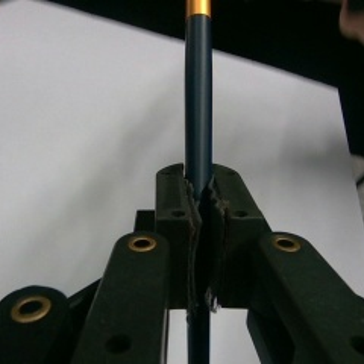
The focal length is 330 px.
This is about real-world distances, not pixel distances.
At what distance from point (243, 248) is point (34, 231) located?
0.558 ft

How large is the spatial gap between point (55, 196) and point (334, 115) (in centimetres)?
35.3

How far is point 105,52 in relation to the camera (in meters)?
0.42

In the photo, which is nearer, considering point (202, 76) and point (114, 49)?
point (202, 76)

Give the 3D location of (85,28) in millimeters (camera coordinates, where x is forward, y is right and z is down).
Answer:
(462, -138, -220)

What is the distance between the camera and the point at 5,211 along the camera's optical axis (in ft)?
0.69

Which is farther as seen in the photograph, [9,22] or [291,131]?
[9,22]

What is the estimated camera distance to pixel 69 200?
0.23 m

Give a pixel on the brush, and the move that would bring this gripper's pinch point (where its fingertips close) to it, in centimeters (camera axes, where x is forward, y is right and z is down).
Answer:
(197, 91), offset (-3.0, 0.1, -3.1)

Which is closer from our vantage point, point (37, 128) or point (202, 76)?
point (202, 76)

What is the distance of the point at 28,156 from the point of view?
0.25m

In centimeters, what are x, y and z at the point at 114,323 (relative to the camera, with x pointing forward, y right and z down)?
(4.9, -1.0, 2.1)

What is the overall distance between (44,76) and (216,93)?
195mm

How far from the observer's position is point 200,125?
84 mm

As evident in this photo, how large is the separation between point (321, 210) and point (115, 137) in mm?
187

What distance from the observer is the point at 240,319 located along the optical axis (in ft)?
0.63

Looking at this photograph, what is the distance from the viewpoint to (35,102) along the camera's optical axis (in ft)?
1.00

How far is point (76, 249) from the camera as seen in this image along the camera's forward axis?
0.659ft
